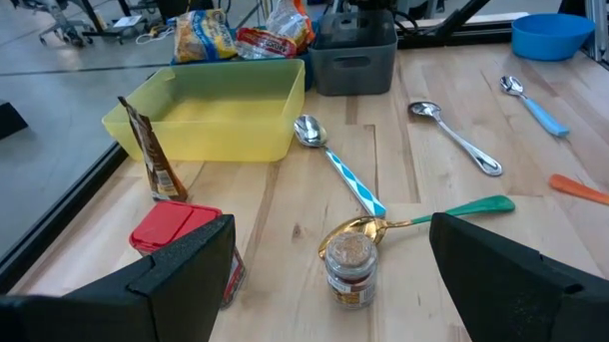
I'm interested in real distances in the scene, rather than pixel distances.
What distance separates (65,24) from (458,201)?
516.5cm

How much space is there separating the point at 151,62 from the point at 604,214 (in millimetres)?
3753

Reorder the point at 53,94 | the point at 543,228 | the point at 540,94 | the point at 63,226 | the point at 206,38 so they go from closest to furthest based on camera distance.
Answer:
the point at 543,228
the point at 63,226
the point at 540,94
the point at 206,38
the point at 53,94

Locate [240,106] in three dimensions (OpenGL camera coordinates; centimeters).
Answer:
(-11.1, 11.2, -55.6)

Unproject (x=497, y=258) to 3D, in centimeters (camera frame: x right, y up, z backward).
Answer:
(4.5, -2.1, -7.5)

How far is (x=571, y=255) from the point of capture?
0.275m

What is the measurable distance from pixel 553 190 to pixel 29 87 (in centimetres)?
425.4

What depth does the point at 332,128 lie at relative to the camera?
47.0 centimetres

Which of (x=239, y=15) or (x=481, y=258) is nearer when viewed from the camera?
(x=481, y=258)

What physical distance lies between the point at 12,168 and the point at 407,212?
2.724m

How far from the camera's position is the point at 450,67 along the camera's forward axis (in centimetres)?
57.2

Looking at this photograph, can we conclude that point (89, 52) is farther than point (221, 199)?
Yes

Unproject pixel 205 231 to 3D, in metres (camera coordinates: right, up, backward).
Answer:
(-0.028, -0.017, -0.090)

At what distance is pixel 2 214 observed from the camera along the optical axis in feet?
5.810

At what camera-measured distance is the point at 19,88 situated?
320.8cm

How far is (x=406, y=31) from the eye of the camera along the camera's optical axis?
0.668 meters

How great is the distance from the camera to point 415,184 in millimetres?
362

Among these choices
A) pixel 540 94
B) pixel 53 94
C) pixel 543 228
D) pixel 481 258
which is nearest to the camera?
pixel 481 258

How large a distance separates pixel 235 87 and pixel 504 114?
0.418 meters

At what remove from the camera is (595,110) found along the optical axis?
1.400 feet

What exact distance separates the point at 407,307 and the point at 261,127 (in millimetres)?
248

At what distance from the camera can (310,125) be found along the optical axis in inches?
17.47
